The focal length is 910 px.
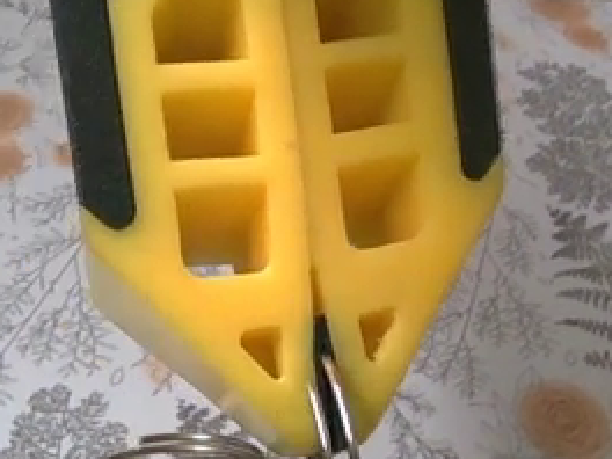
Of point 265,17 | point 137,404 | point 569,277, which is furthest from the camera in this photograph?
point 569,277

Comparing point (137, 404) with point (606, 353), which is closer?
point (137, 404)

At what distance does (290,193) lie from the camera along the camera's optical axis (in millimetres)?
102

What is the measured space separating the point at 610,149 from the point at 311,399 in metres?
0.471

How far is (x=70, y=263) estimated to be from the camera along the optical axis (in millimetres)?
421

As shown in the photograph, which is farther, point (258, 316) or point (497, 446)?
point (497, 446)

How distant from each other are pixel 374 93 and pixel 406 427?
0.952ft

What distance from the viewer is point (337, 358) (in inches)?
4.14

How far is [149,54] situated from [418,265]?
39 millimetres

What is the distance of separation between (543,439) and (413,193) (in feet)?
0.996

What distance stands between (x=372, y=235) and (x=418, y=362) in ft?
0.972

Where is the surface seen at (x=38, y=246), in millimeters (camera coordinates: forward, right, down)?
(426, -126, 8)

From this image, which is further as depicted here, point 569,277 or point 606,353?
point 569,277

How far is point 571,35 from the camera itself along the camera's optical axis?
2.049 ft

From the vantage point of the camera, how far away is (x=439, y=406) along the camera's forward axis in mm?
389

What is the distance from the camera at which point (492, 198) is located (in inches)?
4.28

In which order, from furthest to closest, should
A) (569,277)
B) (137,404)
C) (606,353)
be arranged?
(569,277) > (606,353) > (137,404)

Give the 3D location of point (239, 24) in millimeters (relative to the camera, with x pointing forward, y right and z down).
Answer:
(101, -7, -23)

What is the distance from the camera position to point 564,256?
0.465 m

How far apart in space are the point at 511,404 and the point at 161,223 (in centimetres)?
32.3

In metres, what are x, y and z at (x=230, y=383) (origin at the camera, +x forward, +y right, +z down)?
(0.103, -0.008, 0.017)

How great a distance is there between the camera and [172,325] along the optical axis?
101 mm

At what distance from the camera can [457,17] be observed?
107 millimetres
